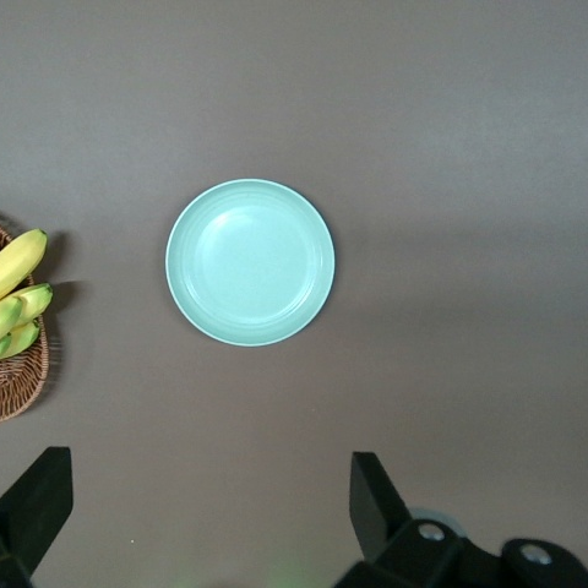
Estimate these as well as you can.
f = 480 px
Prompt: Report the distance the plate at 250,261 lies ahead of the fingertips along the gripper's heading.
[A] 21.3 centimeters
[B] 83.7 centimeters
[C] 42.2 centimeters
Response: C

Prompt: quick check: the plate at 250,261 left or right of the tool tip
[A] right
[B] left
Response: A

